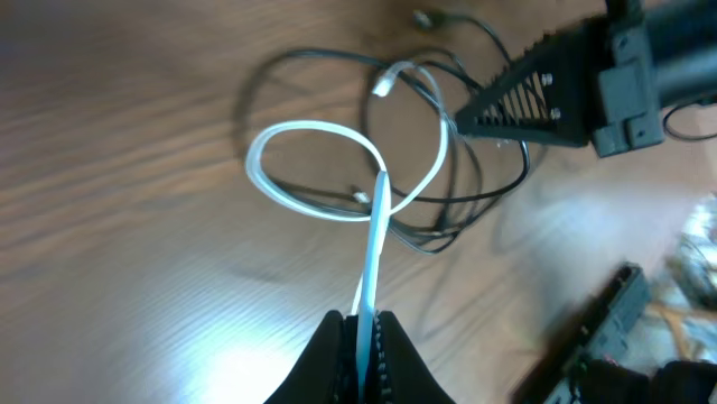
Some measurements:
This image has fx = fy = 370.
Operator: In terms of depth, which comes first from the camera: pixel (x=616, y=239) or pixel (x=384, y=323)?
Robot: Pixel (x=384, y=323)
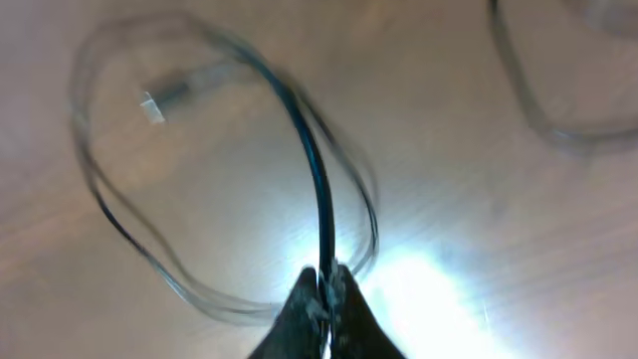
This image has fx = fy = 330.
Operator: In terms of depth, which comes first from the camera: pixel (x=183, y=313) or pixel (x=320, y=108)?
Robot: Pixel (x=320, y=108)
